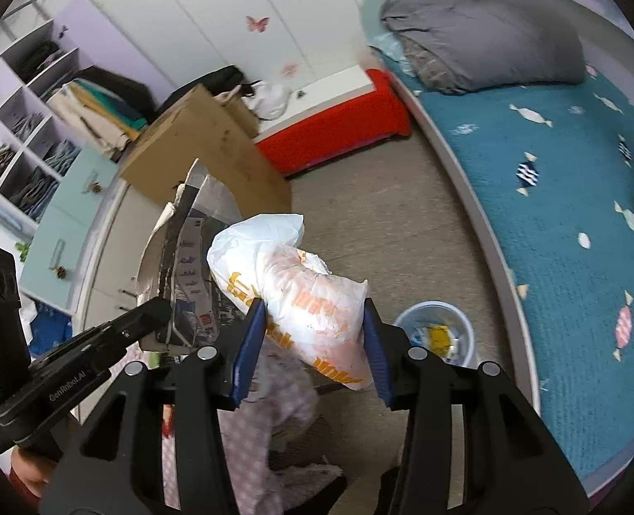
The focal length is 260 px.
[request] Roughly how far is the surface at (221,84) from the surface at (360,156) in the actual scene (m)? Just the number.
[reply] 0.868
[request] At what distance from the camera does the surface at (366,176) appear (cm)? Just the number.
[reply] 130.0
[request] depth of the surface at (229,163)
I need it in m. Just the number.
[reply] 0.961
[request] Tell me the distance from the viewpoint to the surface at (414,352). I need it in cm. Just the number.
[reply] 7.9
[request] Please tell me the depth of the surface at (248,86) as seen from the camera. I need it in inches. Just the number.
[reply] 44.2
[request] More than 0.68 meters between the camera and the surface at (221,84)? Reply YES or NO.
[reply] YES.
